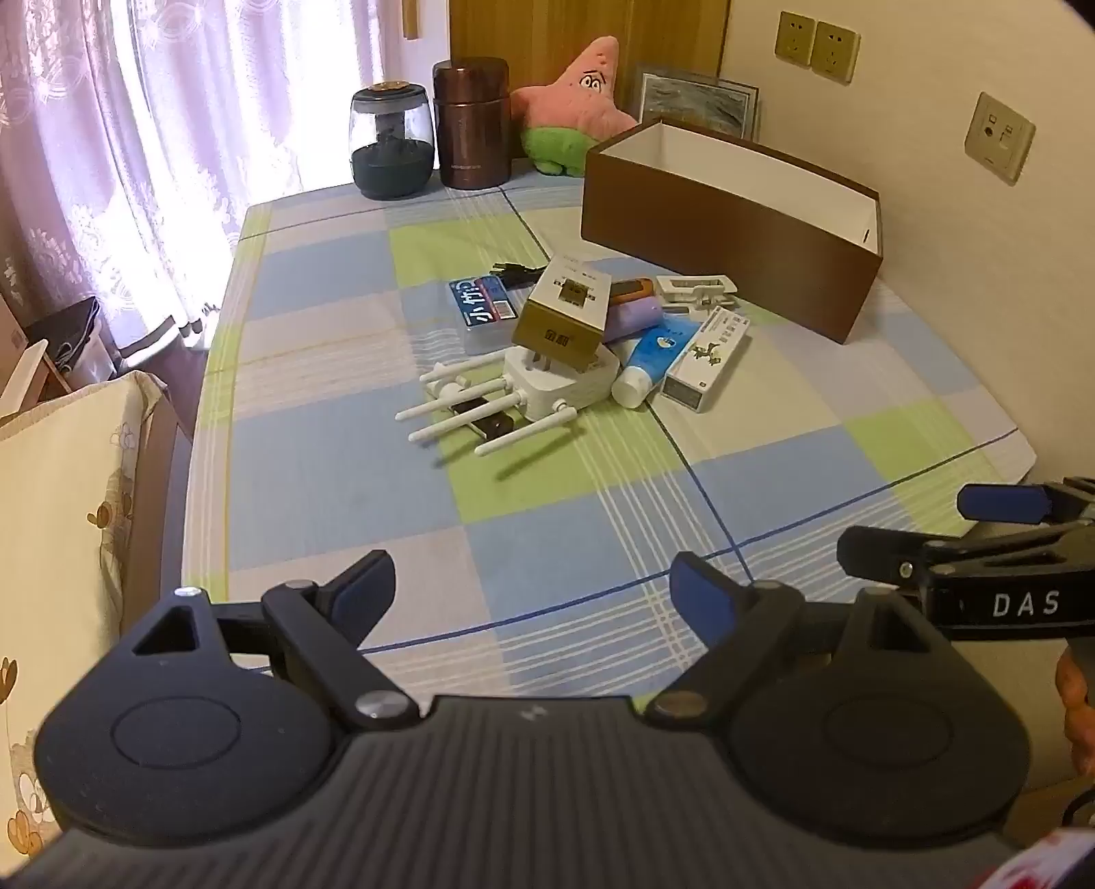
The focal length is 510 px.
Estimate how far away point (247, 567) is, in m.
0.306
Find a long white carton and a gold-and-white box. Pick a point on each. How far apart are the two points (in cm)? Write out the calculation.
Long white carton: pixel (709, 356), depth ≈ 42.1 cm
Gold-and-white box: pixel (565, 312), depth ≈ 35.1 cm
Difference across the image ≈ 13.1 cm
Depth difference = 42.1 − 35.1 = 7.0 cm
Straight-line distance = √(difference across the image² + depth difference²) = √(13.1² + 7.0²) = 14.9 cm
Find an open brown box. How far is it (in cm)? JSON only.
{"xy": [726, 226], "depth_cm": 47.5}
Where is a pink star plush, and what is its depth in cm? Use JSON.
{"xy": [582, 103], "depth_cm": 62.8}
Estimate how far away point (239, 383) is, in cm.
42.0
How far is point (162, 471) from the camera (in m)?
0.825
